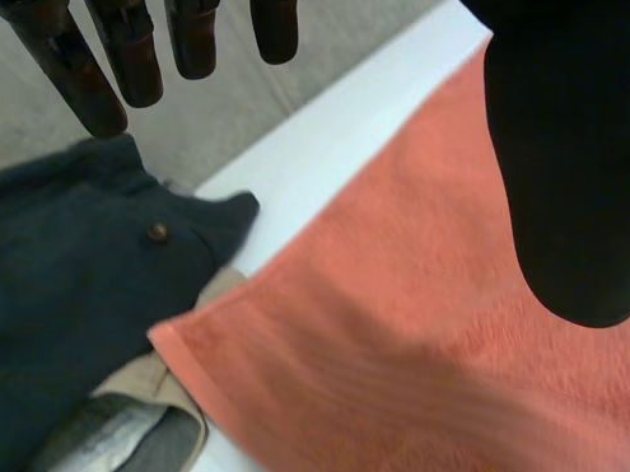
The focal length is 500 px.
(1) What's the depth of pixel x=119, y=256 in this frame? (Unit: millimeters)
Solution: 319 millimeters
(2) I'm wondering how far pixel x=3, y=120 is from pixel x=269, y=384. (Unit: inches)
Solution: 18.0 inches
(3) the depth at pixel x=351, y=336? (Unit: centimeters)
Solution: 26.7 centimeters
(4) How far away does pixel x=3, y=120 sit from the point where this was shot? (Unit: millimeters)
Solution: 528 millimeters
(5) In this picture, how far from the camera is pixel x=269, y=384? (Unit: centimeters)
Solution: 26.7 centimeters
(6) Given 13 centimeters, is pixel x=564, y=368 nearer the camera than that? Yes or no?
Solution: No
